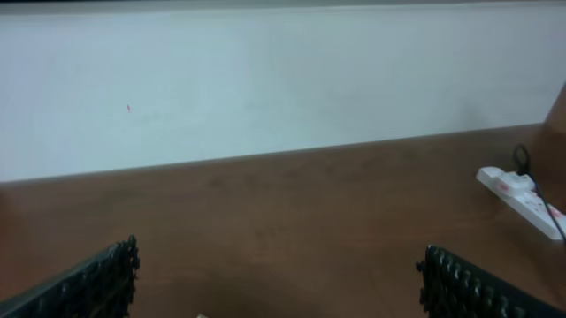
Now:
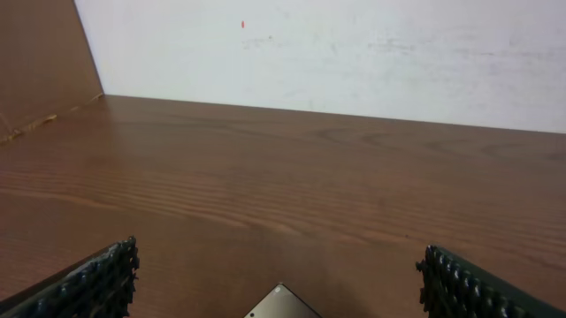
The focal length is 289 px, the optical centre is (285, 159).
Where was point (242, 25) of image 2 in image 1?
[128, 108]
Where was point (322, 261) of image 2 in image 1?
[225, 294]
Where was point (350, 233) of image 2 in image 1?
[241, 268]
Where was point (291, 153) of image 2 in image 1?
[192, 212]
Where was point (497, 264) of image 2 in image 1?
[325, 260]
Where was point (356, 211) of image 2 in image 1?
[244, 249]
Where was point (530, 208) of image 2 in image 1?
[347, 214]
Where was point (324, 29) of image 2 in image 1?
[197, 105]
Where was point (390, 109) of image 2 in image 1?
[263, 150]
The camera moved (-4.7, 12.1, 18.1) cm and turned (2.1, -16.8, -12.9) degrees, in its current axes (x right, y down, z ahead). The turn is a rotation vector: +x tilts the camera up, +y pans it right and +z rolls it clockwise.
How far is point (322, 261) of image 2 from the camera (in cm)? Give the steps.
Match in image 1: (225, 294)
Lens distortion: small
With the camera's turn undone = (225, 294) rotated by (-2.1, 16.8, 12.9) degrees = (280, 295)
Disparity in x = 280 − 322 = -42 px
Pixels from centre = 280 − 285 = -5 px
Depth = (focal length × move right − pixels from centre × move ahead) / disparity = (289 × (-4.7) − (-5) × 18.1) / (-42) = (-1358.3 − (-90.5)) / (-42) = -1267.8 / (-42) = 30.2 cm
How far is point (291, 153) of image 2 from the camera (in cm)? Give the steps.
Match in image 1: (192, 212)
Lens distortion: small
With the camera's turn undone = (192, 212) rotated by (-2.1, 16.8, 12.9) degrees = (269, 208)
Disparity in y = 208 − 153 = 55 px
Pixels from centre = 208 − 159 = 49 px
Depth = (focal length × move down − pixels from centre × move ahead) / disparity = (289 × 12.1 − 49 × 18.1) / 55 = (3496.9 − 886.9) / 55 = 2610 / 55 = 47.5 cm
